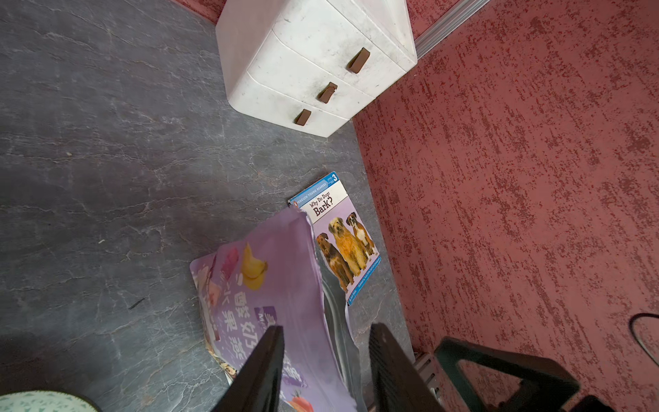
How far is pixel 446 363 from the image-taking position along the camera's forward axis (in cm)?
15.1

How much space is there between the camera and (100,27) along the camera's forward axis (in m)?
0.314

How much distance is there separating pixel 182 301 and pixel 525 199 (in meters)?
0.631

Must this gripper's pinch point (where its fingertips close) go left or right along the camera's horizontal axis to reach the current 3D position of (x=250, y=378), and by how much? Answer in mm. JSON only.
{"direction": "left", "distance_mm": 22}

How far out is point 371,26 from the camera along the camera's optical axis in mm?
340

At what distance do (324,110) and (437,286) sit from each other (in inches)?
19.23

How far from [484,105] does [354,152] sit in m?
0.327

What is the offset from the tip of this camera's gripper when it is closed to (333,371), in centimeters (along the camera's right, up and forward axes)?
(0.3, -3.5, 3.1)

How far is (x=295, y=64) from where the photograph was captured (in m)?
0.366

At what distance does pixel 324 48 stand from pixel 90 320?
1.366 ft

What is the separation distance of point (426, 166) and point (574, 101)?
288 millimetres

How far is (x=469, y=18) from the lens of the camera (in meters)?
0.573

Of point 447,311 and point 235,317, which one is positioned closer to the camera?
point 235,317

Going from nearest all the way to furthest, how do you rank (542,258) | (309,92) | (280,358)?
(280,358) → (309,92) → (542,258)

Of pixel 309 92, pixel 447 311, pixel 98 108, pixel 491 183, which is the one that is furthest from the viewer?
pixel 447 311

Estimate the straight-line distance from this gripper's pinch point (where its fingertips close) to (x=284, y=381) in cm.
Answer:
9.2

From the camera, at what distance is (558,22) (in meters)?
0.460

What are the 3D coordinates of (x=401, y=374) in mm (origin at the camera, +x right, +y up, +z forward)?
(22, -46, 67)

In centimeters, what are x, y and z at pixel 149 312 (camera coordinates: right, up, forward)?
(-19.4, -11.1, 25.4)

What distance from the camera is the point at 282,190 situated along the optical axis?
0.443 meters

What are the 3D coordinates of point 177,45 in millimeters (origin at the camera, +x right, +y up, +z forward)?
(-250, 250, 387)

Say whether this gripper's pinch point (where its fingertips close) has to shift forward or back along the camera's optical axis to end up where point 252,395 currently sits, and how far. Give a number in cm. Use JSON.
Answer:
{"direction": "back", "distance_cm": 3.3}

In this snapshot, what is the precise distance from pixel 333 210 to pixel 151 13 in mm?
445

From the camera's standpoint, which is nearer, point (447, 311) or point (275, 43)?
point (275, 43)

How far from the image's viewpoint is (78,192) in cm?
24.6

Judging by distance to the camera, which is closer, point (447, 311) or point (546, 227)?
point (546, 227)

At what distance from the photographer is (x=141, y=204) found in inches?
11.05
